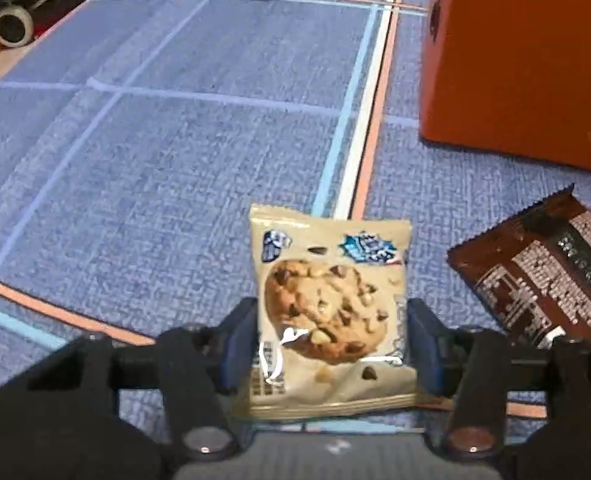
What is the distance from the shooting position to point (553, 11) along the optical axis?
0.497 ft

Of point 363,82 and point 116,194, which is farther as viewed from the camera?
point 363,82

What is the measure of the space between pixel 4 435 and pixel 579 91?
0.242 m

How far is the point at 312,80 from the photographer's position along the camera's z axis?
0.270 meters

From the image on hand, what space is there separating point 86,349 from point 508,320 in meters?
0.144

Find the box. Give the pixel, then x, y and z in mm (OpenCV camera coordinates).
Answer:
[570, 62], at (125, -80, 168)

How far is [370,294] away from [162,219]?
0.110 metres

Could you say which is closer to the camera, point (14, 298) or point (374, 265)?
point (374, 265)

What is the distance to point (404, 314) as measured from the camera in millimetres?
138

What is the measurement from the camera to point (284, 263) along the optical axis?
15.6 centimetres

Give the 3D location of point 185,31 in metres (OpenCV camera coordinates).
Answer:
(-0.090, -0.160, 0.320)

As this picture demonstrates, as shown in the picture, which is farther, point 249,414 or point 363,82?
point 363,82

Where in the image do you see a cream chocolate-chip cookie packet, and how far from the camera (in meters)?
(331, 311), 0.141 meters

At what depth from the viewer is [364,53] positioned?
0.953ft

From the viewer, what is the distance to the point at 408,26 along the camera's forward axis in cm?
31.6

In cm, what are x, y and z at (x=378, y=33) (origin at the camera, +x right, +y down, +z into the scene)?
(6.0, -15.4, 30.9)

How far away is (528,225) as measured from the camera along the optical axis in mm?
174

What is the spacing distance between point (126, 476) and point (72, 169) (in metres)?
0.213

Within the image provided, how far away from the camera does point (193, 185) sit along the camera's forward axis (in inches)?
8.60

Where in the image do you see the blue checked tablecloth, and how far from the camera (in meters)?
(146, 159), 0.231 meters
